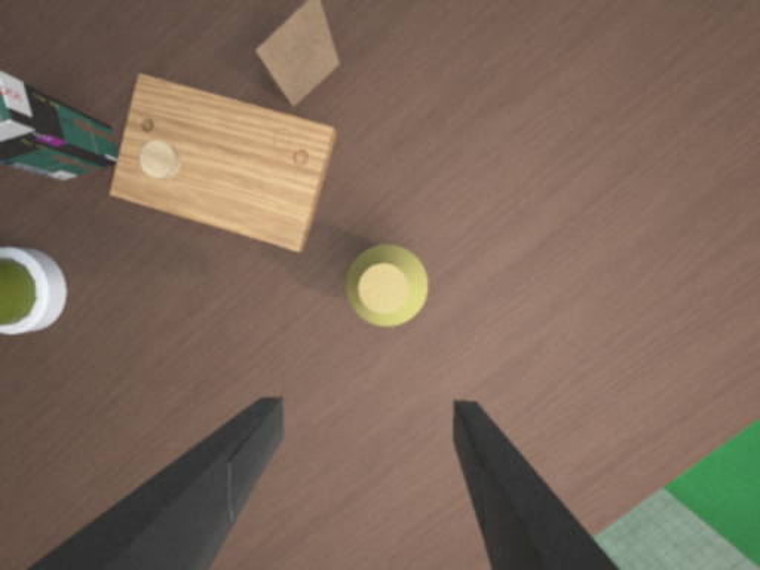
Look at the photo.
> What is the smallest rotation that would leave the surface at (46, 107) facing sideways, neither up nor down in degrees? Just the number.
0
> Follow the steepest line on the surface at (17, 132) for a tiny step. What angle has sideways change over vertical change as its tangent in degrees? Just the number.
1
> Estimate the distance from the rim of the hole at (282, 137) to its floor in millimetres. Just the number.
3
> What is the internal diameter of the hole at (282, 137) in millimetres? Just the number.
19
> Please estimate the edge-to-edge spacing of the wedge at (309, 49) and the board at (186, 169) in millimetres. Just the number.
13
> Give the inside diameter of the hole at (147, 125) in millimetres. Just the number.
13
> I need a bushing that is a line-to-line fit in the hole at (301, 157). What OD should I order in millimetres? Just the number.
16
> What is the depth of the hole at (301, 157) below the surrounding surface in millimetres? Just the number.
9
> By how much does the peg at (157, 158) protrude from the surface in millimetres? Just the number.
9
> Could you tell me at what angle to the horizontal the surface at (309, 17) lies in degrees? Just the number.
90
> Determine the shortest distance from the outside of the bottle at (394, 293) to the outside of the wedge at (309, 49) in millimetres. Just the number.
171
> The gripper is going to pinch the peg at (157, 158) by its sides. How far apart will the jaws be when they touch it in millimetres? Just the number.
35
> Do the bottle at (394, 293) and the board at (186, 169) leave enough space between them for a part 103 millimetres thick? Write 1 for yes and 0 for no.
0
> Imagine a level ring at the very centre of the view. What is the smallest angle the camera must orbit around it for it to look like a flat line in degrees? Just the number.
85
